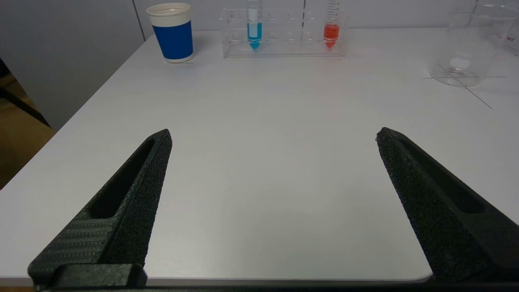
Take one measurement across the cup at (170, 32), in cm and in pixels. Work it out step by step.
True size: about 6.5 cm
Edges: (155, 34), (191, 31)
Apparent size = sqrt((191 - 155)^2 + (34 - 31)^2) = 36 px
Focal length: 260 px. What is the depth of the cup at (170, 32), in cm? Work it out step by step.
Depth = focal length * true size / apparent size = 260 * 6.5 / 36 = 46.9 cm
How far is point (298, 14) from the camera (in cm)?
62.6
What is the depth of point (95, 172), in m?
0.301
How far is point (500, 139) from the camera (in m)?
0.324
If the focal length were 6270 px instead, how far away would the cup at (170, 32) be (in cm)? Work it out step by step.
Depth = focal length * true size / apparent size = 6270 * 6.5 / 36 = 1132.1 cm
